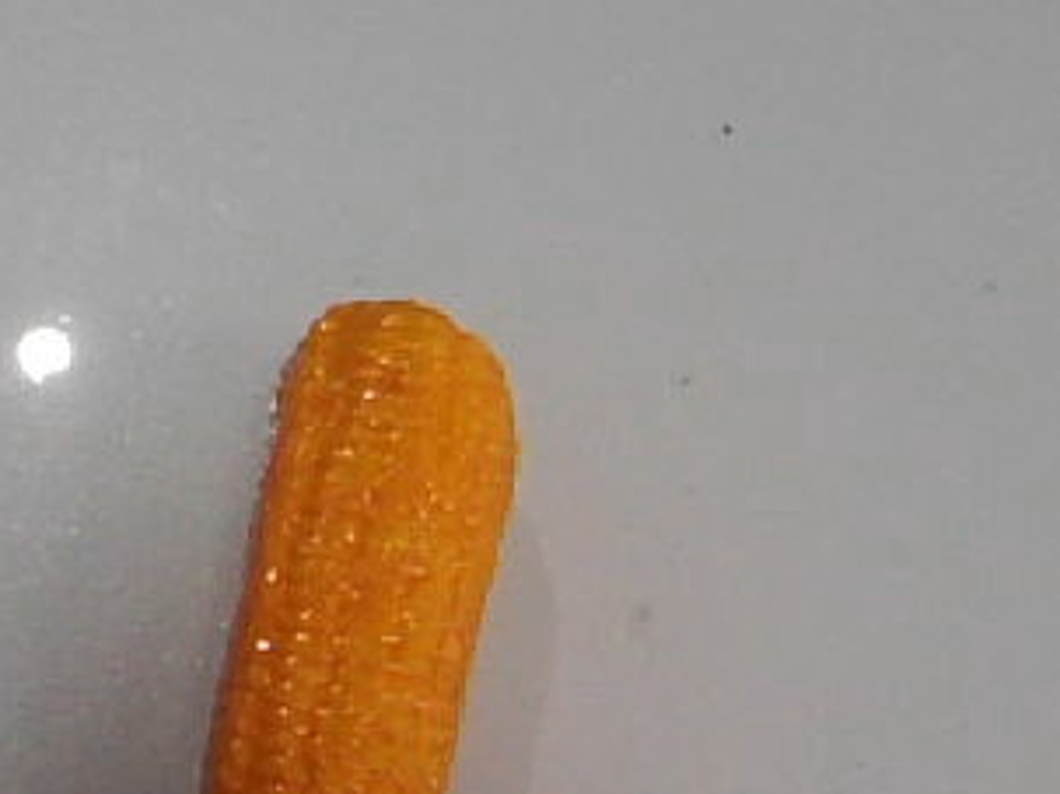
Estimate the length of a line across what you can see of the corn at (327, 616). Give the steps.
Actual size ≈ 4.0 cm
Edges: (242, 599), (472, 645)
Size in the image = √((472 − 242)² + (645 − 599)²) = 235 px
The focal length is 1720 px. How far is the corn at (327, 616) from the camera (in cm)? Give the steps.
Depth = focal length × actual size / size in the image = 1720 × 4.0 / 235 = 29.3 cm
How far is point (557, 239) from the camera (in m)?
0.367
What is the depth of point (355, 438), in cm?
29.8
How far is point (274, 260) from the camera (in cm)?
36.7
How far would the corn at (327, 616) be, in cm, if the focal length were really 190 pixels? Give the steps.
Depth = focal length × actual size / size in the image = 190 × 4.0 / 235 = 3.2 cm
